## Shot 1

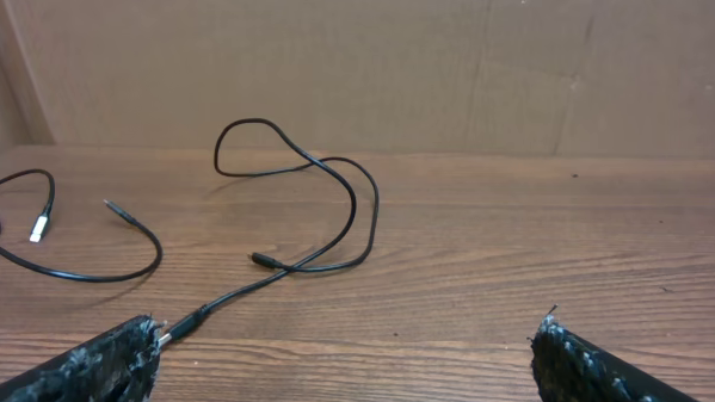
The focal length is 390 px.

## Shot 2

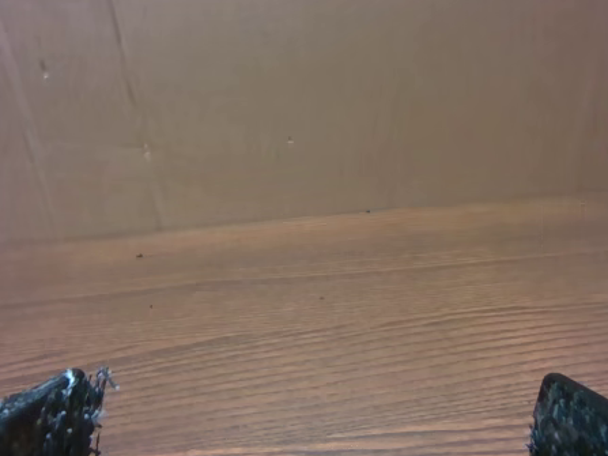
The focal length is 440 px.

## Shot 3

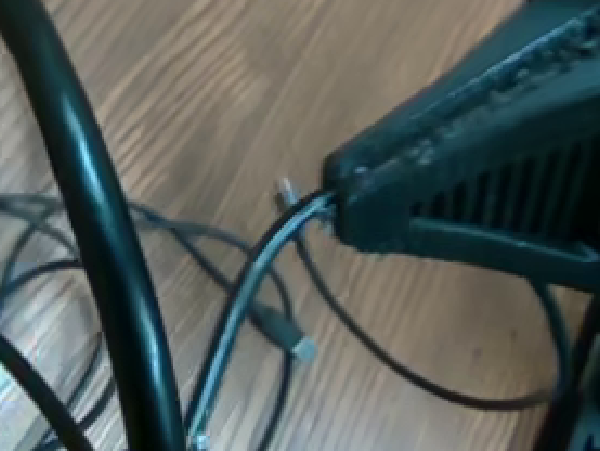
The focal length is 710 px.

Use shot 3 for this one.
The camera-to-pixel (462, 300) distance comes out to 50 centimetres.
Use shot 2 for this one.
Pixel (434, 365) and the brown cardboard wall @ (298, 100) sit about 37 centimetres from each other.
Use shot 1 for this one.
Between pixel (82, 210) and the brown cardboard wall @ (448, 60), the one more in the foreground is pixel (82, 210).
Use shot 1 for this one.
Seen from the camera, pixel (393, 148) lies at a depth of 62 centimetres.
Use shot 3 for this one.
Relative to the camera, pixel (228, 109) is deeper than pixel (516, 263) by 27 centimetres.
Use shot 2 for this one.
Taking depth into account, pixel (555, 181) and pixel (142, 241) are 59 centimetres apart.
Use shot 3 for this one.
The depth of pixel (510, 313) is 52 centimetres.
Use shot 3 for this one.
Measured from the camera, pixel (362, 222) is 15 centimetres away.
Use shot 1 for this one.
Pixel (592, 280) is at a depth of 36 centimetres.
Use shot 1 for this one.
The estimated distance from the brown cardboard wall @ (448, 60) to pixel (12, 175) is 64 centimetres.
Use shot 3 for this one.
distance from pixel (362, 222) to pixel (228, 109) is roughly 30 centimetres
